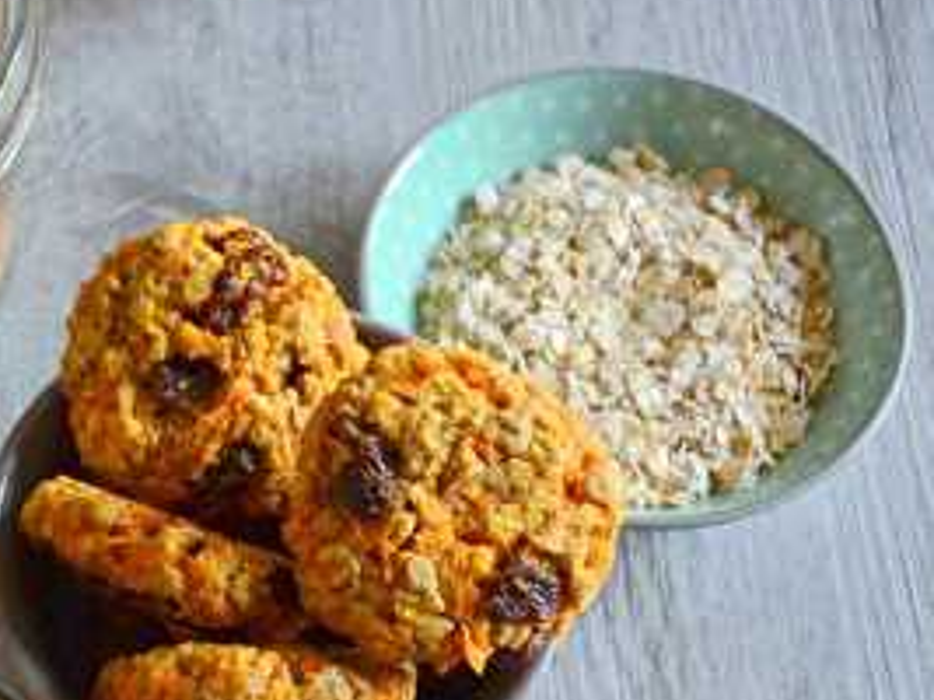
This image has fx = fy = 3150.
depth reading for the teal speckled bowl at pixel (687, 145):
70 cm
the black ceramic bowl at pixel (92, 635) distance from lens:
61 cm
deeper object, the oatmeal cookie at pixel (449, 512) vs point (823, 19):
Point (823, 19)
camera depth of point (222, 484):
59 cm
